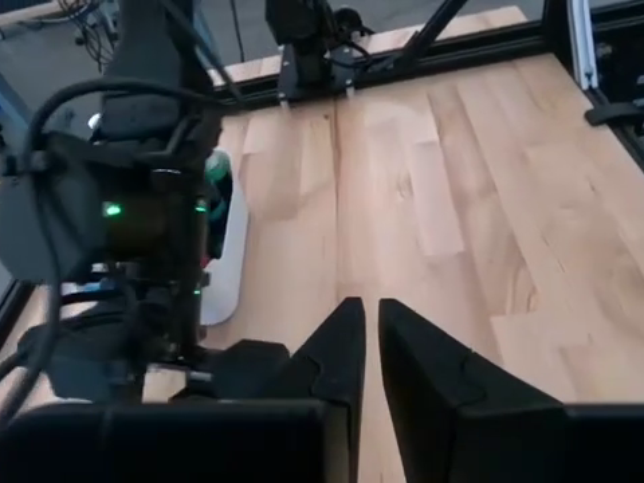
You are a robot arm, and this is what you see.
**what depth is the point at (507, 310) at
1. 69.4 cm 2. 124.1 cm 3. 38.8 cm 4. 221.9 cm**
3

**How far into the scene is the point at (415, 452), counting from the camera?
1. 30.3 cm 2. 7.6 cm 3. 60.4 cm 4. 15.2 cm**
2

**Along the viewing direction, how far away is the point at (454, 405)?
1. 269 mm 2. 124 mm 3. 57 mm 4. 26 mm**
3

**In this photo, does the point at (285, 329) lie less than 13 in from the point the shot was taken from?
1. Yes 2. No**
2

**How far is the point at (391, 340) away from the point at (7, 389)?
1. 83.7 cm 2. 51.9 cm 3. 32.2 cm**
2

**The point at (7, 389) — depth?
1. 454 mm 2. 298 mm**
1

